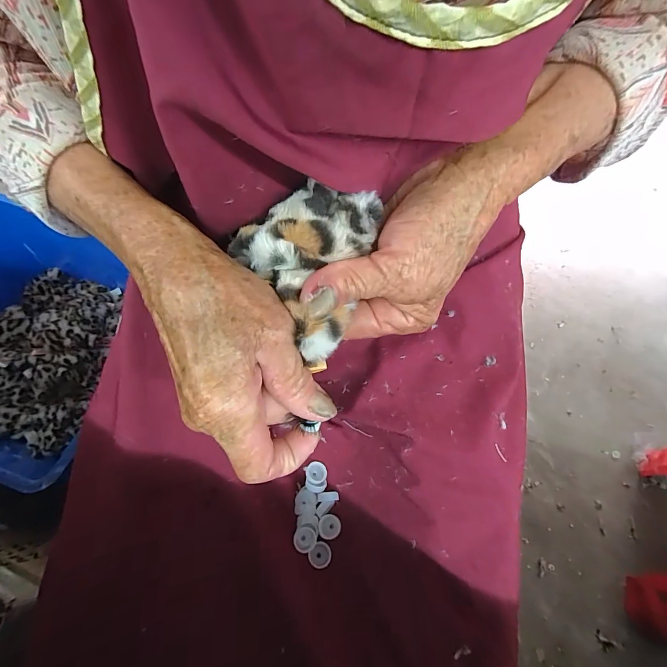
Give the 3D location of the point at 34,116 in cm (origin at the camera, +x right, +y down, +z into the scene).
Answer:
(-15.4, -11.1, 18.5)

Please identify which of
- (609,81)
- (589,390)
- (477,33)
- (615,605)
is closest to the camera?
(477,33)

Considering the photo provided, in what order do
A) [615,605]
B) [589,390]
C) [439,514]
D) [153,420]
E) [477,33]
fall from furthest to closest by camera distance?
[589,390]
[615,605]
[153,420]
[439,514]
[477,33]

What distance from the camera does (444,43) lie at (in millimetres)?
94

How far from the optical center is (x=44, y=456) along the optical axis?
775 millimetres

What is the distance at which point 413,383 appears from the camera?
261mm

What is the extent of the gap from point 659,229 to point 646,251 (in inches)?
4.72

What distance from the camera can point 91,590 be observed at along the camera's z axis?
21.9cm

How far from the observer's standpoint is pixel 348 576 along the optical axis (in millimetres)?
253

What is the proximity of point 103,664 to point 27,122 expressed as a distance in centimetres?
30.6

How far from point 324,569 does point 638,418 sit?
3.310 ft

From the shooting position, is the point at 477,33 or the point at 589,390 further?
the point at 589,390

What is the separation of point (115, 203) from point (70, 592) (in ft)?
0.77

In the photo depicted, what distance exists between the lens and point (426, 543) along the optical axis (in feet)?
0.76

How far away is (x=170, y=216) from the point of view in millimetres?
175

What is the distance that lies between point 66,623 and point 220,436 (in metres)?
0.18

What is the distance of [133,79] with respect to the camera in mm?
157

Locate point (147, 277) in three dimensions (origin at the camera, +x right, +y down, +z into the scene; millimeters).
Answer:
(-87, -26, 167)

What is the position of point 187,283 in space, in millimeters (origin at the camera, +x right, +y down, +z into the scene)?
(-64, -22, 156)

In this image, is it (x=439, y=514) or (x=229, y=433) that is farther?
(x=439, y=514)

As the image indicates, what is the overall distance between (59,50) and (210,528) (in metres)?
0.29

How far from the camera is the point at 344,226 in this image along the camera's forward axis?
170 millimetres

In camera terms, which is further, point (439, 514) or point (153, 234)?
point (439, 514)
